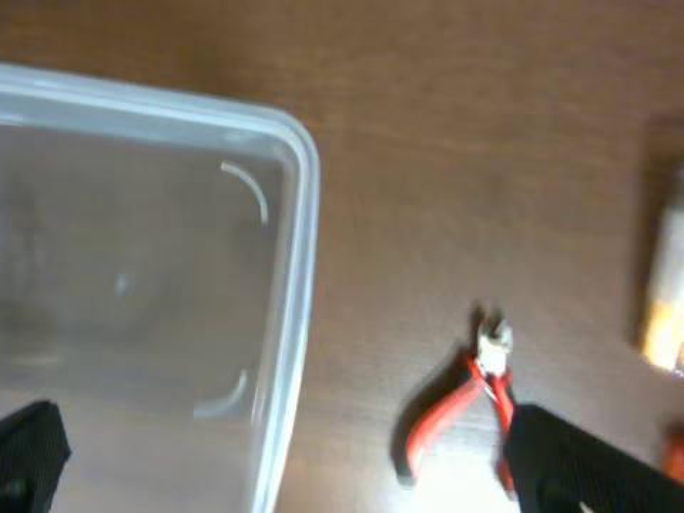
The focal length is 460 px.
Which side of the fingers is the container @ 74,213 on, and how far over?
11.8 cm left
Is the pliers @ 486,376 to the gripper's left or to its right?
Right
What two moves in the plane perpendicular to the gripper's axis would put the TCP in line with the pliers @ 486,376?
11.5 cm right, 9.9 cm down
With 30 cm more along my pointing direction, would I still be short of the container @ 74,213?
No
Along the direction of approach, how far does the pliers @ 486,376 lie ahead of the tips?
About 13.7 cm
